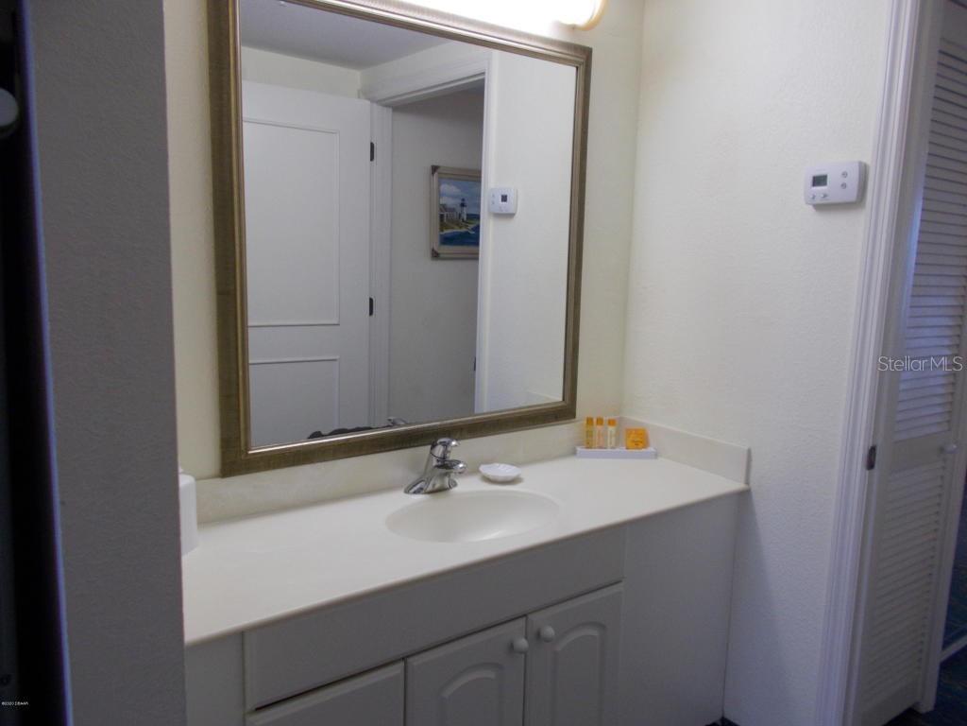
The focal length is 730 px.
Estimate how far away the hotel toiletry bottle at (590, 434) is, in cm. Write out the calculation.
Edges: (589, 416), (590, 448)
Physical size ≈ 10.6 cm
Size in the image = √((590 - 589)² + (448 - 416)²) = 32 px
Depth = focal length · physical size / size in the image = 730 · 10.6 / 32 = 241.8 cm
